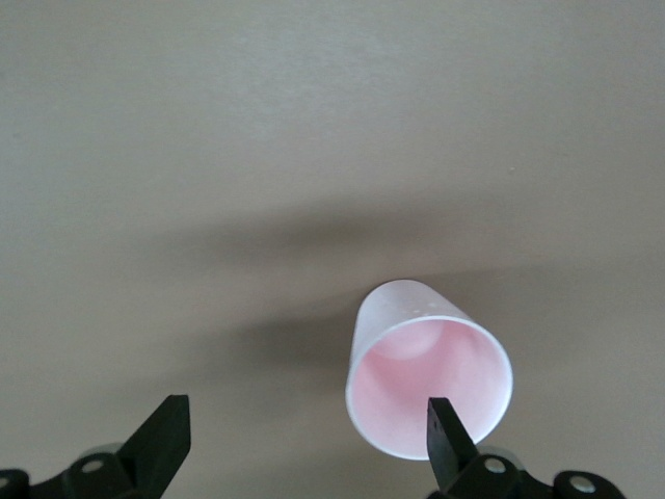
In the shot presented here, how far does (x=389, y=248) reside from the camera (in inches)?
9.90

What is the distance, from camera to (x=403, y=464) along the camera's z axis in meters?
0.293

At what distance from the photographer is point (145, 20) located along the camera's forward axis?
0.216m

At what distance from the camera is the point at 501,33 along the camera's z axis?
22.2 centimetres

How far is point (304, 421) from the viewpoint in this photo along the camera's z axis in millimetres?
282

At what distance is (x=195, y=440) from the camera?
0.284 meters

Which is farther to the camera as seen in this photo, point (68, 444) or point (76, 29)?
point (68, 444)

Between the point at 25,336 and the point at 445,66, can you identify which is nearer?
the point at 445,66

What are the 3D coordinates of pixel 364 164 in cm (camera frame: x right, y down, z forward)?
(1.7, -5.3, 23.8)

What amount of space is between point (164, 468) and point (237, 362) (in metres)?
0.140

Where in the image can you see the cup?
(429, 368)

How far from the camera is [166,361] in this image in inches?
10.54

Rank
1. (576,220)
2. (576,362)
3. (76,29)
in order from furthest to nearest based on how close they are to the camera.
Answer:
(576,362) → (576,220) → (76,29)

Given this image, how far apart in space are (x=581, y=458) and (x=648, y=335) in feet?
0.343

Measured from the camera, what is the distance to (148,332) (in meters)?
0.262

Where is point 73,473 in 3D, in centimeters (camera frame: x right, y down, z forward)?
(-6.6, 5.5, 10.1)

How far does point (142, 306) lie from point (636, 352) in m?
0.333

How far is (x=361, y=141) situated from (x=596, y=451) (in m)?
0.283
